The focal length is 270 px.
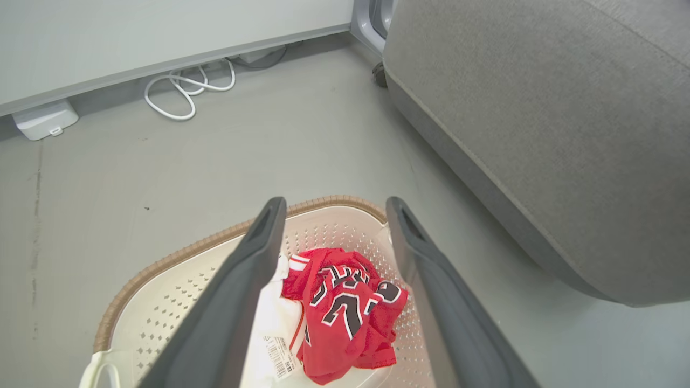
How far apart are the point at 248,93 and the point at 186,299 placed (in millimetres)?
469

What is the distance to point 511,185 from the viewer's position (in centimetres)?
35.9

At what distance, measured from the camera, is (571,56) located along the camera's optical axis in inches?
10.15

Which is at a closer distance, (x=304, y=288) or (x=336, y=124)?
(x=304, y=288)

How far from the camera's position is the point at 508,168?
13.98 inches

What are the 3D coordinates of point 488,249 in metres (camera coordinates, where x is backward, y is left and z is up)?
(-0.457, -0.251, -0.110)

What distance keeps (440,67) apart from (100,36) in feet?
1.885

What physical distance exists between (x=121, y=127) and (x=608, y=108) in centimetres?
75.7

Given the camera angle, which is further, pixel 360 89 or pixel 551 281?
pixel 360 89

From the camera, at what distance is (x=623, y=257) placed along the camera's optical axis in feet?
0.876

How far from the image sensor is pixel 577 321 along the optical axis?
0.404 metres

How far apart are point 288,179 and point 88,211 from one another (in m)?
0.330

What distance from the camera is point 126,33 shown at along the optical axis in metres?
0.445

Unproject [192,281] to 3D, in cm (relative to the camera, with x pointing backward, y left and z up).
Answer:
(-27.6, 16.3, -10.1)

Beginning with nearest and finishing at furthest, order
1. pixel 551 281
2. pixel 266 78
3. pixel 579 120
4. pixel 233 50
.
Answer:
1. pixel 579 120
2. pixel 551 281
3. pixel 233 50
4. pixel 266 78

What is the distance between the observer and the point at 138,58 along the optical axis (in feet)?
1.594

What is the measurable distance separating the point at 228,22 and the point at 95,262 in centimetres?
49.2

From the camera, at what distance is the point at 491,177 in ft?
1.261

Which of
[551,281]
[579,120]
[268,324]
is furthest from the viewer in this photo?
[551,281]

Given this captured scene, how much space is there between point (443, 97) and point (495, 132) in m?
0.102

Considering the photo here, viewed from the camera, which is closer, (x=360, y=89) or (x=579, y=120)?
(x=579, y=120)

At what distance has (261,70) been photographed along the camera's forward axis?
0.657 metres

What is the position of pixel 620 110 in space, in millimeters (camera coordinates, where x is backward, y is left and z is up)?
(-235, -261, 73)
